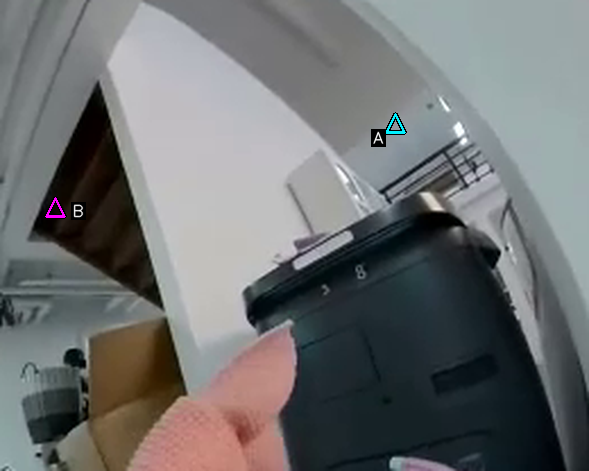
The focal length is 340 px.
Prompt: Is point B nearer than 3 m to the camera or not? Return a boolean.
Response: True

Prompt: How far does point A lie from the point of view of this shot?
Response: Looks like 5.71 m.

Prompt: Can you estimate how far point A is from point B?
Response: Roughly 5.03 m.

